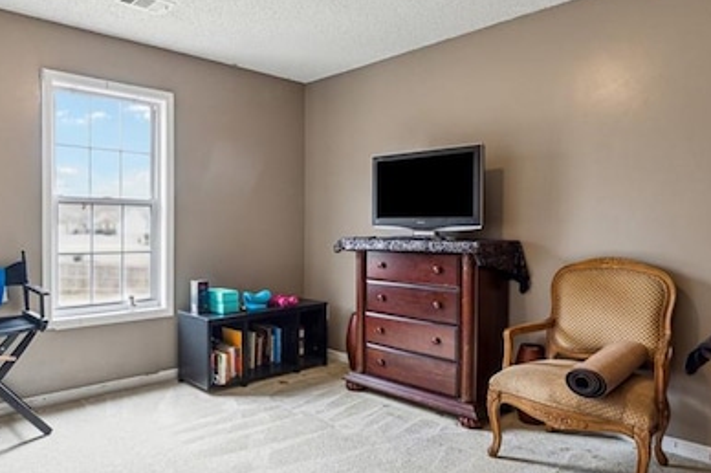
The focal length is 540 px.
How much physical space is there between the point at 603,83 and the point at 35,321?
139 inches

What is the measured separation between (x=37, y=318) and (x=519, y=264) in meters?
2.95

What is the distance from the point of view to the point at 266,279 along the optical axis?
466 centimetres

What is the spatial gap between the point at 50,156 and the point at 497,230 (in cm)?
299

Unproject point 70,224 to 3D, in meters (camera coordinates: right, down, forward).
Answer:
(-1.95, -0.08, 3.45)

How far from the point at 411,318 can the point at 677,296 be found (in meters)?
1.42

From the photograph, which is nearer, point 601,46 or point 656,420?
point 656,420

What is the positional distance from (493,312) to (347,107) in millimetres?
2142

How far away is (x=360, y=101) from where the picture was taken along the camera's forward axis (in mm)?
4539

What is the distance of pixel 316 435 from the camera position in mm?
3050

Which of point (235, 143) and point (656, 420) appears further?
point (235, 143)

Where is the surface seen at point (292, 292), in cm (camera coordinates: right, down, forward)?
(-60, 50, 489)

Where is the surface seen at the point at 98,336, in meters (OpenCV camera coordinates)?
(-1.78, 0.69, 3.54)

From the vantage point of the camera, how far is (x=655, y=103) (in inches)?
123

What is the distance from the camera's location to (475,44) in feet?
12.6

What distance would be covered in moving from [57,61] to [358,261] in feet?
8.05

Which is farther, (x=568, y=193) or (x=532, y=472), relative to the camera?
(x=568, y=193)

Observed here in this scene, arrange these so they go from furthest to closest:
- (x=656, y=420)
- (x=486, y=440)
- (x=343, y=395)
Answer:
(x=343, y=395) → (x=486, y=440) → (x=656, y=420)

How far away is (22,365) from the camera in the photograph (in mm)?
3179

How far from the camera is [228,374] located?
12.3 ft

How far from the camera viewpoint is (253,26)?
11.5 feet

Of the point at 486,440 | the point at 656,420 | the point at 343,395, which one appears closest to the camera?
the point at 656,420

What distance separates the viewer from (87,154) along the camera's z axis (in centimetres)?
353
